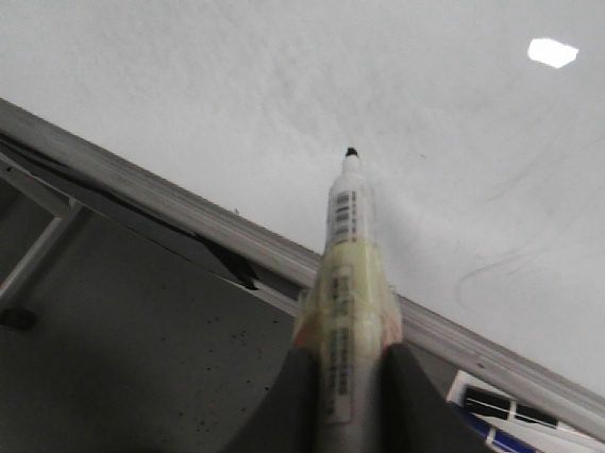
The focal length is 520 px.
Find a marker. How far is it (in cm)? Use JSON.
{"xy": [349, 255], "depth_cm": 13.2}
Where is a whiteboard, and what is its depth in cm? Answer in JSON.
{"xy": [212, 86], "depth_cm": 24.6}
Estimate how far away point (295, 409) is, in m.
0.086
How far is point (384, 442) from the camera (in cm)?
9.5
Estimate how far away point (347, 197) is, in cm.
15.1
